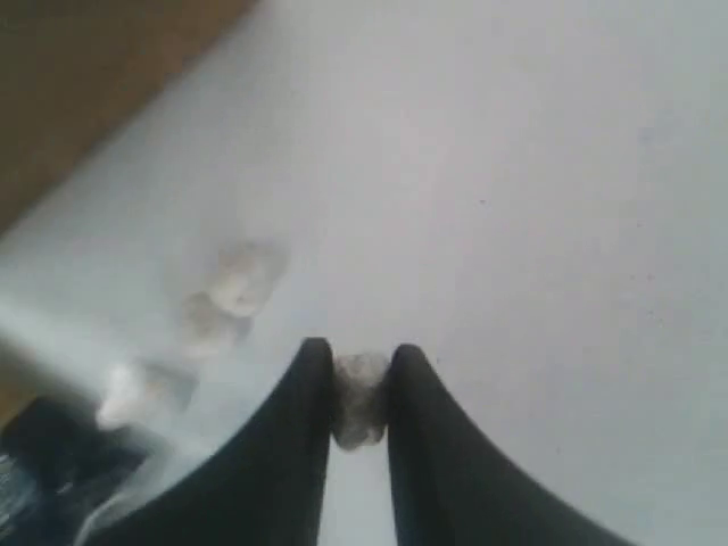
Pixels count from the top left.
From where the picture was taken, the spot at pixel (378,505) is about 0.18 m away.
The estimated distance from the spot at pixel (516,46) to the spot at pixel (527,247) is 0.06 m.
The distance of the spot at pixel (126,89) from the spot at pixel (378,505) is about 0.15 m.
The spot at pixel (126,89) appears at a camera distance of 0.17 m.
The camera is separated from the spot at pixel (48,380) by 0.18 m.
